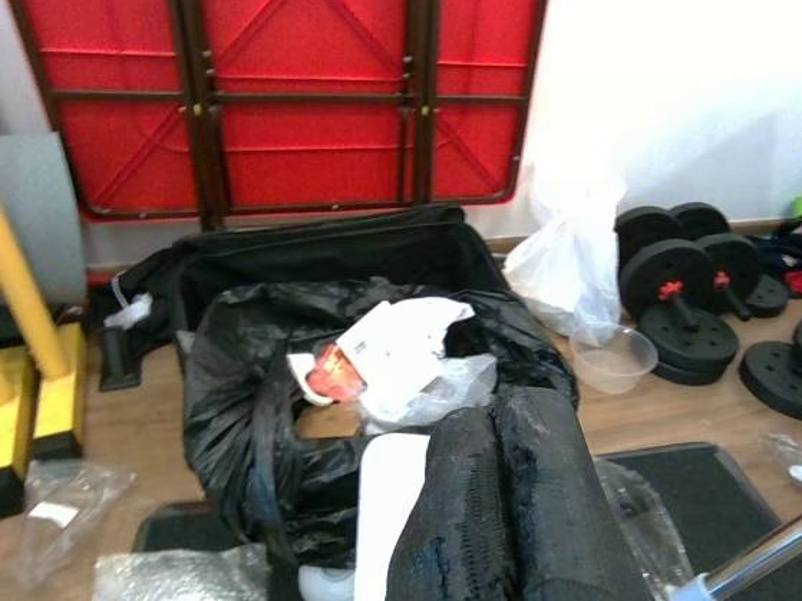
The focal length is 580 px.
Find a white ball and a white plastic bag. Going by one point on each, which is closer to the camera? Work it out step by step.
White ball: at (326, 588), depth ≈ 72.0 cm
White plastic bag: at (563, 268), depth ≈ 125.2 cm
Compare the depths: 72.0 < 125.2
Closer: white ball
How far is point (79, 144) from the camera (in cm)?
98.5
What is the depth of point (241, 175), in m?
1.103
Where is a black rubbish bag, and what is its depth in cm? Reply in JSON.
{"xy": [281, 488], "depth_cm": 65.9}
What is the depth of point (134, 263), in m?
1.219
